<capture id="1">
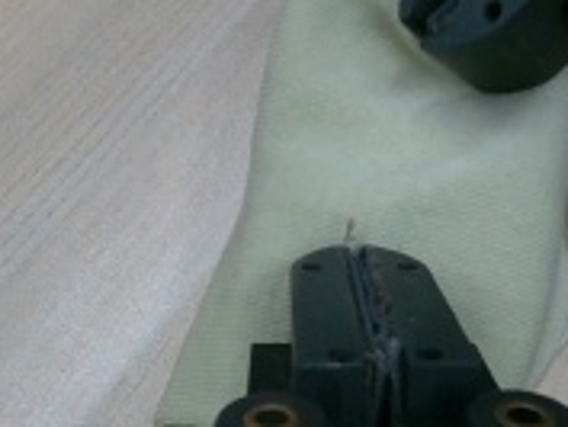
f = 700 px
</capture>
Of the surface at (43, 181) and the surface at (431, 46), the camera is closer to the surface at (431, 46).
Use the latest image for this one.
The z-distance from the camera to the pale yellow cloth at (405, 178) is 101mm.
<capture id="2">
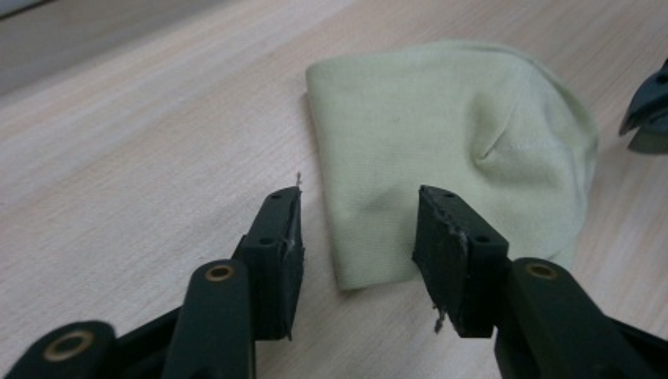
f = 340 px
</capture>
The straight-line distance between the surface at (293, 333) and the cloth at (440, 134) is 75mm.
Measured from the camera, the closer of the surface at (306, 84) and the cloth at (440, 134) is the cloth at (440, 134).
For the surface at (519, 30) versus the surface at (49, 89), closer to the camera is the surface at (49, 89).
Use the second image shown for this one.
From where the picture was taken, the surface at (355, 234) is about 99mm away.
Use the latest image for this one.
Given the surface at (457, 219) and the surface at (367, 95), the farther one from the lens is the surface at (367, 95).
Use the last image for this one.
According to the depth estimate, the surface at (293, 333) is 102mm from the camera.
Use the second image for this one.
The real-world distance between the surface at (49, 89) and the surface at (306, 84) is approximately 88mm.
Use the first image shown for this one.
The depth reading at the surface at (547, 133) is 108mm.
